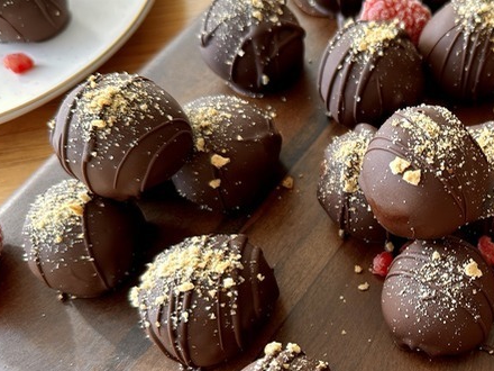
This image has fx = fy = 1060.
the dark chocolate truffle near (206, 298) how wide
(in cm) Just the number.
Answer: 3
